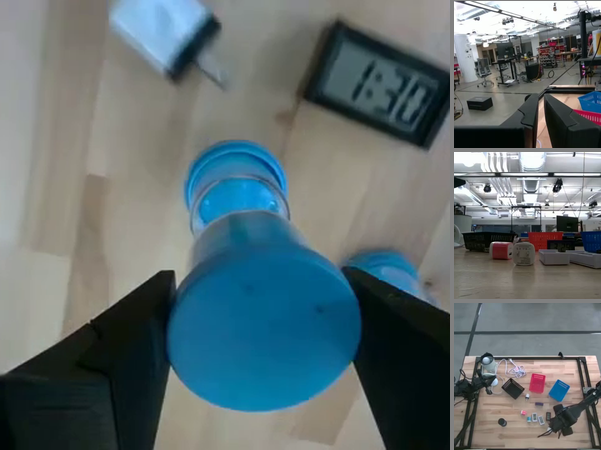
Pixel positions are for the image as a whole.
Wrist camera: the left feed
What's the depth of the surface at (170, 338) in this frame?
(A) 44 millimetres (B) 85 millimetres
B
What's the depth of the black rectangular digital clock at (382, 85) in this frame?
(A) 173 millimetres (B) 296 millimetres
A
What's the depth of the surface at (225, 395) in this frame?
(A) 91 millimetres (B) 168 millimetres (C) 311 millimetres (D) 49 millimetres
A
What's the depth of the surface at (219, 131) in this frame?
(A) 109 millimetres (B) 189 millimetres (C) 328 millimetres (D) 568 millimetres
B
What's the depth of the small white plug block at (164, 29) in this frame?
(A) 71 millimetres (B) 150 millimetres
B
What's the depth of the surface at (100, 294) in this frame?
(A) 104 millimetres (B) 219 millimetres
B
